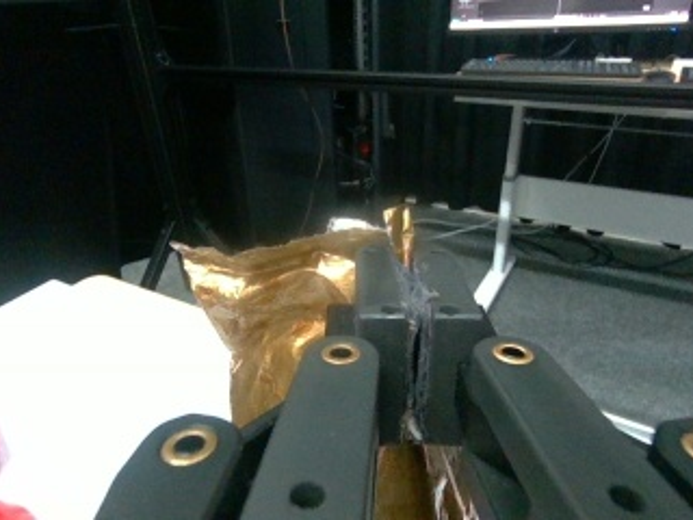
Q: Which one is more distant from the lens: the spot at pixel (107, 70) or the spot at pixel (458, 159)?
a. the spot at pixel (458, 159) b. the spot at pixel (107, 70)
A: a
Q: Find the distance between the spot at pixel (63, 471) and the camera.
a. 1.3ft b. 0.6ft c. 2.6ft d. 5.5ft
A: a
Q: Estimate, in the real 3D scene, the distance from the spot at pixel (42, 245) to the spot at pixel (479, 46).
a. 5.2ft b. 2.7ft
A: a
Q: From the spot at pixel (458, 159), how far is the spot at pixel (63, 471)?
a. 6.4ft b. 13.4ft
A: a
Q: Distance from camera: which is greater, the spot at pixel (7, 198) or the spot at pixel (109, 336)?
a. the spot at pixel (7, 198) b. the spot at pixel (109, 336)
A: a
